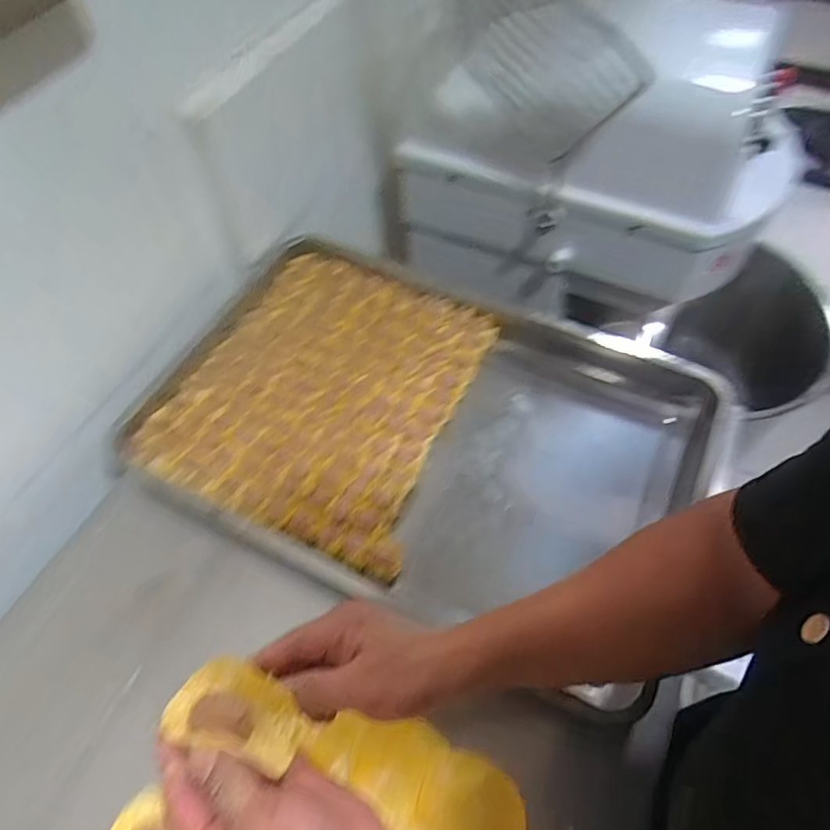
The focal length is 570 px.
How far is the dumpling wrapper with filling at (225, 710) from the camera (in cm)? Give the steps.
Endpoints: (176, 691), (297, 751)
Real span ≈ 8.6 cm
Apparent span = √((297 − 176)² + (751 − 691)²) = 135 px
Distance = focal length × real span / apparent span = 570 × 8.6 / 135 = 36.3 cm
